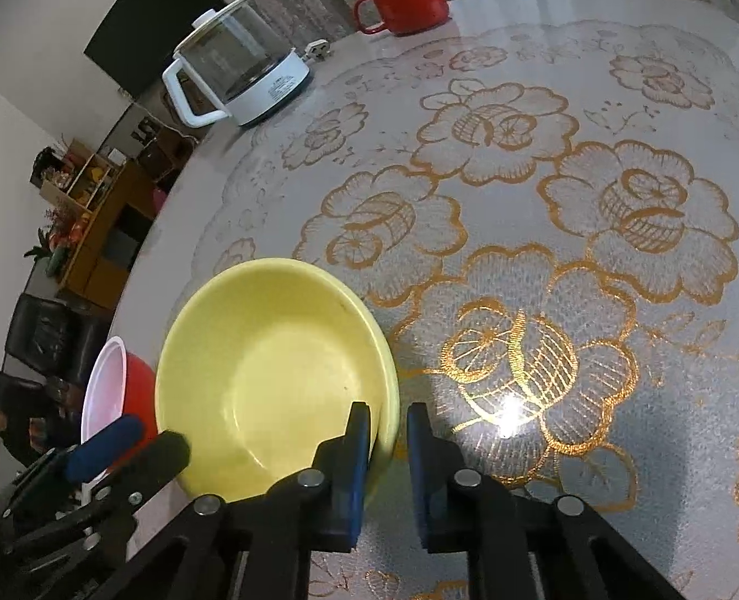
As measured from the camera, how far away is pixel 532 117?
18.4cm

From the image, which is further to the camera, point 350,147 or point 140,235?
point 140,235

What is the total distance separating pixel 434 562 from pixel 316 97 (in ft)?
1.432

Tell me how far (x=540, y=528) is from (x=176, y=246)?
0.415 metres

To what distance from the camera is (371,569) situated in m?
0.114

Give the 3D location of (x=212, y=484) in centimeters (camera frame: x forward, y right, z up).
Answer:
(13.1, -7.6, -8.6)

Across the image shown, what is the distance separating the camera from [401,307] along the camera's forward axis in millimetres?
168

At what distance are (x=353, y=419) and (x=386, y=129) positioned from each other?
0.228 m

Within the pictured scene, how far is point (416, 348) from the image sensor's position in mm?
154

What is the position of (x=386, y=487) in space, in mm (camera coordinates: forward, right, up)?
(131, 7, -81)

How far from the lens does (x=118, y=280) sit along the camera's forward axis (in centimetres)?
212.2

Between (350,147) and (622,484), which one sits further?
(350,147)

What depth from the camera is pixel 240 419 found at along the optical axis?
158 millimetres

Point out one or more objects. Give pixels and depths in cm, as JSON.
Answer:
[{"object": "yellow bowl", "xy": [279, 367], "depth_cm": 15.9}]

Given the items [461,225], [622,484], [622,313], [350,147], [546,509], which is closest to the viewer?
[546,509]

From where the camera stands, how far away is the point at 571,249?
137mm

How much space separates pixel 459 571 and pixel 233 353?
14.6 cm

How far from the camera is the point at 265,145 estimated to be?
34.9 cm
